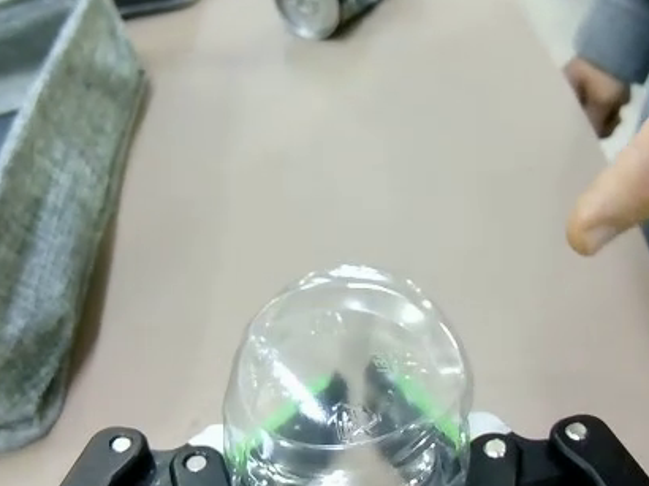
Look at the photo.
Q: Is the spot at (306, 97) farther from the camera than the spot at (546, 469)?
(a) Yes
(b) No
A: (a) Yes
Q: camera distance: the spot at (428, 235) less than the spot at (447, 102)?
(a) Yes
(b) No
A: (a) Yes
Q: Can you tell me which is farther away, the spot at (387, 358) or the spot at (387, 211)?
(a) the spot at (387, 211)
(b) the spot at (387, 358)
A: (a) the spot at (387, 211)
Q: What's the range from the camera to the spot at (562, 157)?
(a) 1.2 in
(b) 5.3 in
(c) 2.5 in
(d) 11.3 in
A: (d) 11.3 in
